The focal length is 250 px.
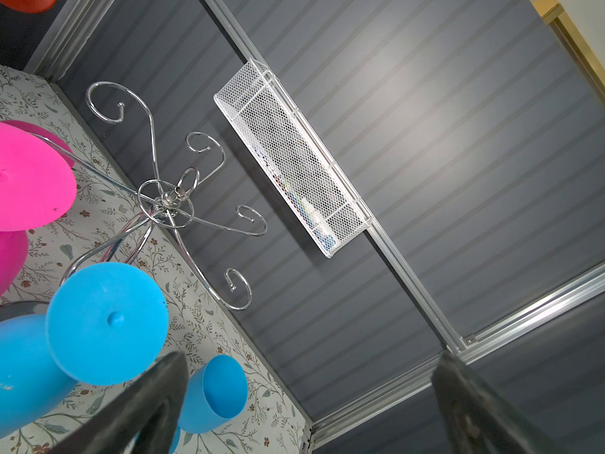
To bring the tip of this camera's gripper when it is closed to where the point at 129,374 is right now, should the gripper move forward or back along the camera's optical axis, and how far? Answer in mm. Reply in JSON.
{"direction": "forward", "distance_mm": 73}

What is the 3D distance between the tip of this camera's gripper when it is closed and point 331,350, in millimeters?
674

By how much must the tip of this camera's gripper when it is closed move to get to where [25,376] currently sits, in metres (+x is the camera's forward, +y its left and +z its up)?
(0.086, 0.190, -0.047)

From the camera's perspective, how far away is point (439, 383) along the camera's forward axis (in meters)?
0.090

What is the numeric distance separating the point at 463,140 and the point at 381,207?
0.714ft

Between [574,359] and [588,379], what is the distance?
42 mm

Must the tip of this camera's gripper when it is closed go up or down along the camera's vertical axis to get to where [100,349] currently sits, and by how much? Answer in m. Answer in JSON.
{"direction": "down", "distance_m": 0.021}

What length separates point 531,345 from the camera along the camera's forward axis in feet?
1.719

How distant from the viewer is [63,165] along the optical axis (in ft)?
0.655

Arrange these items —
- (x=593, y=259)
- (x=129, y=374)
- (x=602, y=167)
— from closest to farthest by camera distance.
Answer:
(x=129, y=374) < (x=602, y=167) < (x=593, y=259)

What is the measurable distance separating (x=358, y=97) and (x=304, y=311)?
0.524m

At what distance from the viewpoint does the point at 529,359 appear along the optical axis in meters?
0.505

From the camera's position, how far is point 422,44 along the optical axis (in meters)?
0.517

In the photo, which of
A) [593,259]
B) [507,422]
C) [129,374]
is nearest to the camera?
[507,422]

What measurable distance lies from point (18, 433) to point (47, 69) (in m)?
0.812

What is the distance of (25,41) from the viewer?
0.638 m

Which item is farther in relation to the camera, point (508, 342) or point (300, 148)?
point (508, 342)

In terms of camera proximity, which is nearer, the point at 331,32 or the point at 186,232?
the point at 331,32

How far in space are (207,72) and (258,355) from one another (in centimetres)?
70.9

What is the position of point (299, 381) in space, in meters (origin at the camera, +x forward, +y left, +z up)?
(0.748, 0.007, -0.418)

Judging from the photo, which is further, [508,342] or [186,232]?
[186,232]

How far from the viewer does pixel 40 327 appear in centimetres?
19.7

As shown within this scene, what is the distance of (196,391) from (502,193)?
67.3 cm

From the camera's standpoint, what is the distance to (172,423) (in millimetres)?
87

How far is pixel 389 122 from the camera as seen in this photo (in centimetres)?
56.2

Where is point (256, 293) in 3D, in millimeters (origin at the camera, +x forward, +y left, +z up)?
(724, 127, -175)

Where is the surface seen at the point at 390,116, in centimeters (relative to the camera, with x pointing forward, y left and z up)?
(55.9, -19.7, 23.2)
